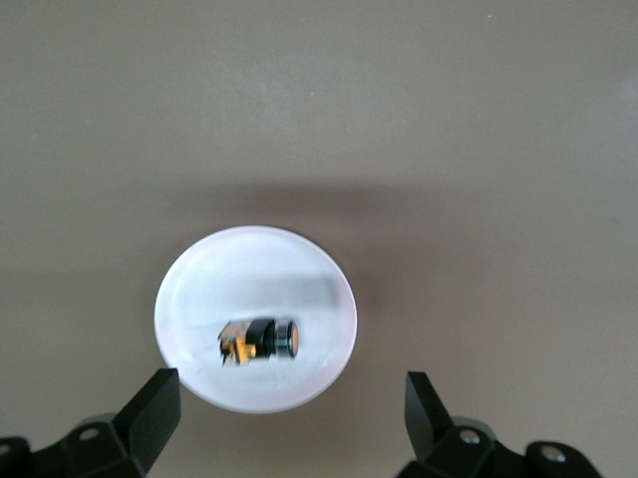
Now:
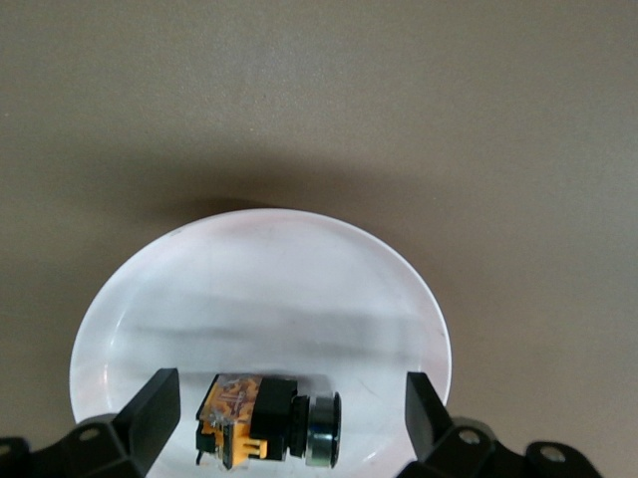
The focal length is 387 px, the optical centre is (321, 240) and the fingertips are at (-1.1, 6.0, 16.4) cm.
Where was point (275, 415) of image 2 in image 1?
[257, 333]
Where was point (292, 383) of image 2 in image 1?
[269, 319]
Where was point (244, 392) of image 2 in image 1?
[243, 326]
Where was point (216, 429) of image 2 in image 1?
[229, 343]
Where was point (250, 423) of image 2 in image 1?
[245, 338]
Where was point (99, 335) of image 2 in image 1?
[166, 303]
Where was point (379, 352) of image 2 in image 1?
[318, 300]
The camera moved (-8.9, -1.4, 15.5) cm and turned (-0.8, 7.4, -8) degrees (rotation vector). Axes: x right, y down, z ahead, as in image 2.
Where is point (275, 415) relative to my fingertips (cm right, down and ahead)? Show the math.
Same point in image 1: (257, 333)
Lens distortion: small
Without the rotation = (257, 333) rotated by (0.8, -7.4, 8) degrees = (192, 317)
Disparity in y = 317 - 415 = -98 px
Pixels from centre = 317 - 240 = 77 px
Depth = (focal length * move down - pixels from centre * move ahead) / disparity = (387 * (-1.4) - 77 * 15.5) / (-98) = (-541.8 - 1193.5) / (-98) = -1735.3 / (-98) = 17.7 cm
Right of the camera = (x - centre x) * depth / focal length = (275 - 321) * 17.7 / 387 = -2.1 cm
Down from the camera = (y - centre y) * depth / focal length = (415 - 240) * 17.7 / 387 = 8.0 cm
Offset = (right, down, depth) - fingertips = (-2.1, 8.0, 17.7) - (-1.1, 6.0, 16.4) = (-1.0, 2.0, 1.3) cm
If I closed now, would that point be between the fingertips? no
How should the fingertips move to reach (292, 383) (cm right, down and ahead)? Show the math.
Same point in image 1: (269, 319)
Lens distortion: small
Without the rotation = (269, 319) rotated by (0.8, -7.4, 8) degrees = (207, 304)
Disparity in x = 207 - 292 = -85 px
Pixels from centre = 207 - 321 = -114 px
Depth = (focal length * move right - pixels from centre * move ahead) / disparity = (387 * (-8.9) - (-114) * 15.5) / (-85) = (-3444.3 - (-1767)) / (-85) = -1677.3 / (-85) = 19.7 cm
Right of the camera = (x - centre x) * depth / focal length = (292 - 321) * 19.7 / 387 = -1.5 cm
Down from the camera = (y - centre y) * depth / focal length = (383 - 240) * 19.7 / 387 = 7.3 cm
Offset = (right, down, depth) - fingertips = (-1.5, 7.3, 19.7) - (-1.1, 6.0, 16.4) = (-0.4, 1.3, 3.3) cm
If I closed now, would that point be between the fingertips? no
